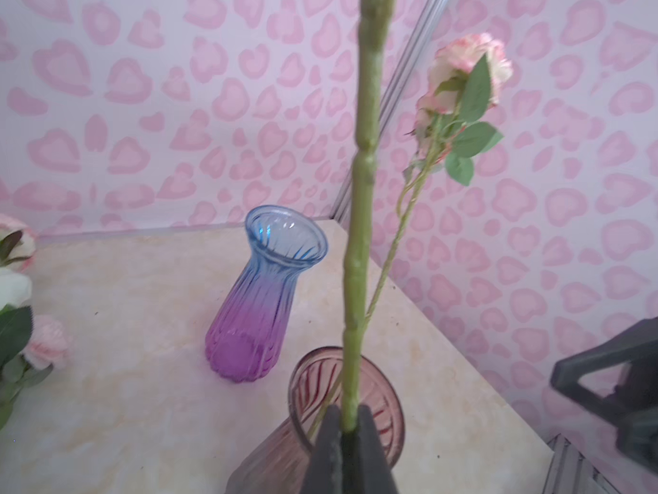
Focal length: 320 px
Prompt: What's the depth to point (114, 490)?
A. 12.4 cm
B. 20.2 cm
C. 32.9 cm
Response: C. 32.9 cm

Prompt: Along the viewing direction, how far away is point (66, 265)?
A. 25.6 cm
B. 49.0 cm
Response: B. 49.0 cm

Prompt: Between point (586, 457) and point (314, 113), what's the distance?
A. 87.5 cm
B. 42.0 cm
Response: A. 87.5 cm

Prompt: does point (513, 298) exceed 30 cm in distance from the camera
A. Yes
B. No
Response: A. Yes

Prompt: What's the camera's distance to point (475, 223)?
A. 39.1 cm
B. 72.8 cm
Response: B. 72.8 cm

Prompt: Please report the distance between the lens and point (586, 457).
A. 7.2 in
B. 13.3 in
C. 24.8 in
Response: C. 24.8 in

